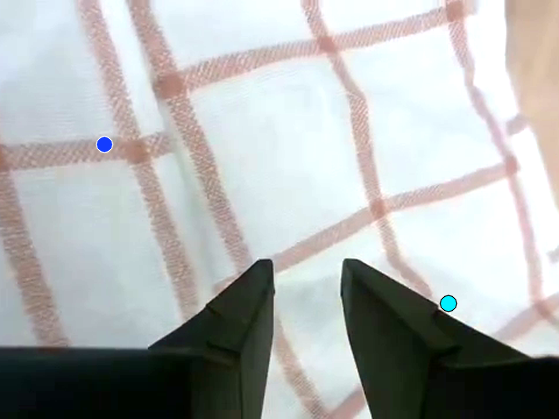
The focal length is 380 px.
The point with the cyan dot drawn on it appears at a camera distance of 16.3 centimetres.
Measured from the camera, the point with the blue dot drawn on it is 11.0 centimetres away.
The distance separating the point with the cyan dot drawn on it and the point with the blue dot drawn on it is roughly 14.8 centimetres.
